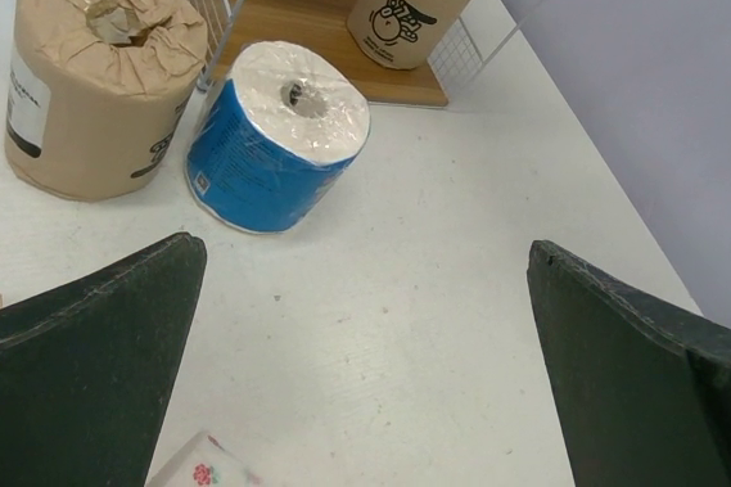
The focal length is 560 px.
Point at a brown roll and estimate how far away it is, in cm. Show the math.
Location: (99, 81)
Edges: (9, 76), (192, 92)
Span in the image = √((192 - 9)² + (92 - 76)²) = 184 px
True span ≈ 10.2 cm
Depth = focal length · true span / span in the image = 560 · 10.2 / 184 = 31.0 cm
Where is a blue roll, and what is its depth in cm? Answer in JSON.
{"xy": [279, 135], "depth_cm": 36.5}
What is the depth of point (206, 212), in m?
0.424
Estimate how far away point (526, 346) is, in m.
0.519
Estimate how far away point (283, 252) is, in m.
0.440
